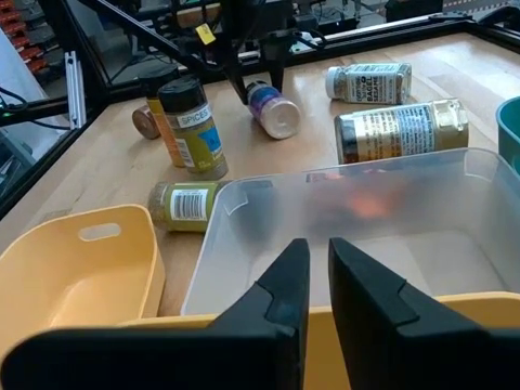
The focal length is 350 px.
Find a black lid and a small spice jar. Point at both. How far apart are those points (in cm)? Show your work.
Black lid: pixel (181, 93), depth: about 35.8 cm
Small spice jar: pixel (362, 82), depth: about 51.1 cm
Gap across the image: about 22.8 cm
Depth gap = 51.1 - 35.8 = 15.3 cm
Straight-line distance = sqrt(gap across the image^2 + depth gap^2) = sqrt(22.8^2 + 15.3^2) = 27.5 cm
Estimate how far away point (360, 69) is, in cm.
51.5
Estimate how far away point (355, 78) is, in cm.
51.3
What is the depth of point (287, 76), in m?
0.73
